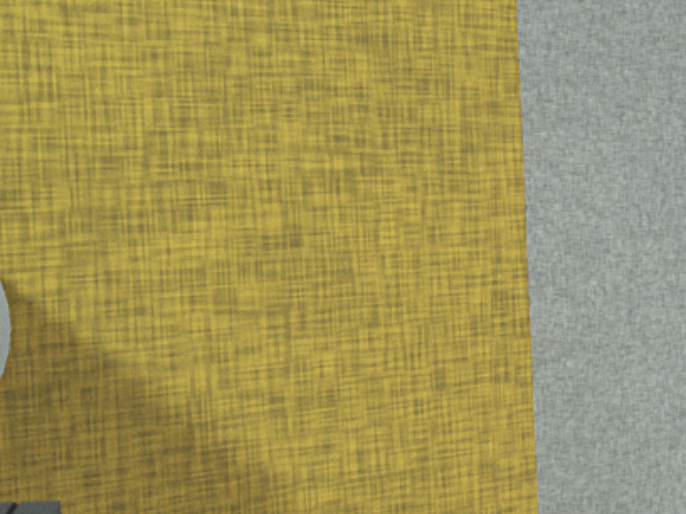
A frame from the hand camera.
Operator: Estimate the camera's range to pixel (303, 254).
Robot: 35.5 centimetres
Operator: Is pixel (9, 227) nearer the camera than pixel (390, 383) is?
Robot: yes
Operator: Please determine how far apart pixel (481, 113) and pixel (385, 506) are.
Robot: 19.9 centimetres
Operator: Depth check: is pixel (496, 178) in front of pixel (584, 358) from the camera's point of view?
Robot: yes
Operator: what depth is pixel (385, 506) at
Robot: 37.4 centimetres
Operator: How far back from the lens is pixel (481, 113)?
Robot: 38.8 centimetres
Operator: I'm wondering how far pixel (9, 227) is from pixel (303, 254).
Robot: 12.8 centimetres
